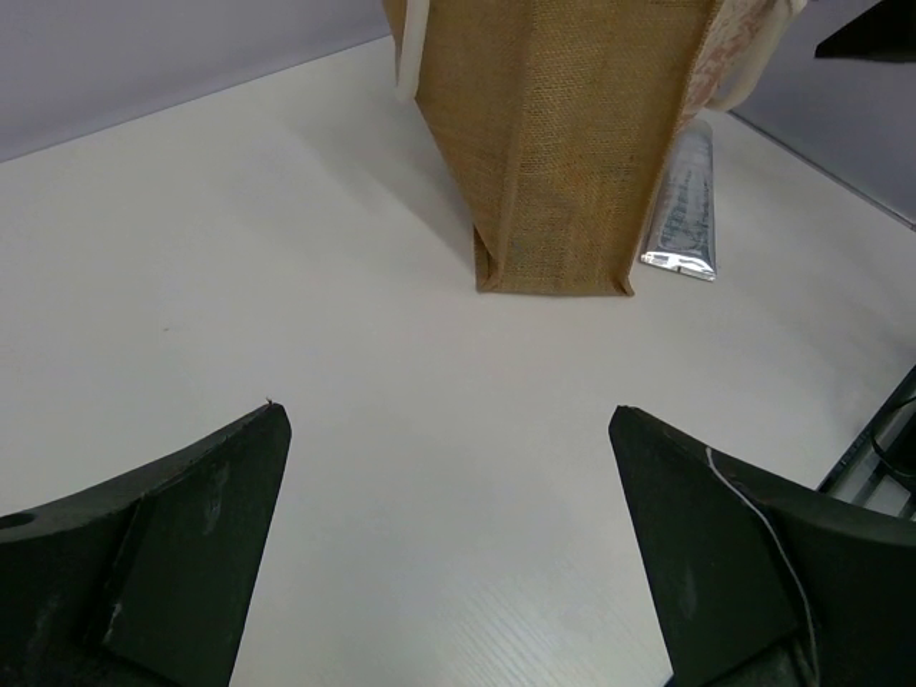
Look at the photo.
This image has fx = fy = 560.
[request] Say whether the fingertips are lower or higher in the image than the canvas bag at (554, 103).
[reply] lower
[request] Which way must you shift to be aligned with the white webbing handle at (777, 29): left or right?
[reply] right
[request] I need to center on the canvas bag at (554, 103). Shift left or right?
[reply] right
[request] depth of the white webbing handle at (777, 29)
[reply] ~41 cm
